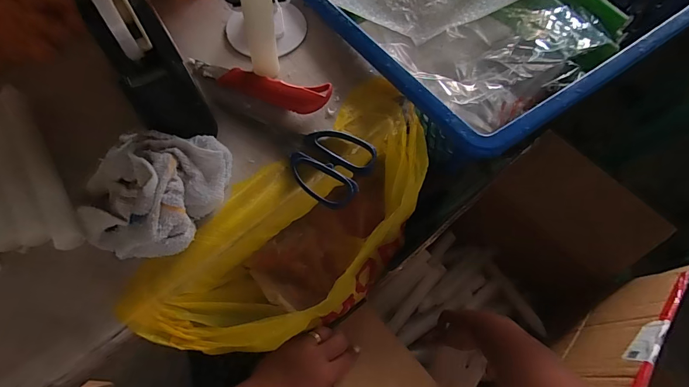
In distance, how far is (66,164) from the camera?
1.206 ft

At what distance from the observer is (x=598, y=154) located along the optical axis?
3.973 ft

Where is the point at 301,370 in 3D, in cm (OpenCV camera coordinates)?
(-4.4, 18.1, 37.4)

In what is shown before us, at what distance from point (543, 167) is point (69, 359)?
2.641ft

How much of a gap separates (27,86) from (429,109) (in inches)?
16.69

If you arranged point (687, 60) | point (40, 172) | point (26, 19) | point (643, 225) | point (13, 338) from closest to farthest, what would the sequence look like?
1. point (13, 338)
2. point (40, 172)
3. point (26, 19)
4. point (643, 225)
5. point (687, 60)

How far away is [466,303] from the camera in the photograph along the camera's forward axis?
68.8 centimetres

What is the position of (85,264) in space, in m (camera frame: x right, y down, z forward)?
(-0.228, 0.063, 0.323)

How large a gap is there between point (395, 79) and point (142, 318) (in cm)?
33.5

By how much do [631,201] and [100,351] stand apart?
2.525ft

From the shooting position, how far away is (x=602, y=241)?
2.168 feet

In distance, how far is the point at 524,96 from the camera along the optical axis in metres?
0.48

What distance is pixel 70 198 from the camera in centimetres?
34.9

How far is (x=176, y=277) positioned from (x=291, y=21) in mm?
318

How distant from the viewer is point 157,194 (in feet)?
0.99

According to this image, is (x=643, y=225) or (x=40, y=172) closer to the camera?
(x=40, y=172)

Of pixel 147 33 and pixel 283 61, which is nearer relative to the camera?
pixel 147 33

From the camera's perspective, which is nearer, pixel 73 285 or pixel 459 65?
pixel 73 285

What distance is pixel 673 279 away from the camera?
0.51 meters

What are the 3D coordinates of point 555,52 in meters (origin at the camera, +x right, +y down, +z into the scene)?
(0.280, -0.187, 0.485)

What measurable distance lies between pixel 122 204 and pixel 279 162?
143 mm

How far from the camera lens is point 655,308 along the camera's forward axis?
0.49 metres

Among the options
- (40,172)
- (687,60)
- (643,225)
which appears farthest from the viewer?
(687,60)
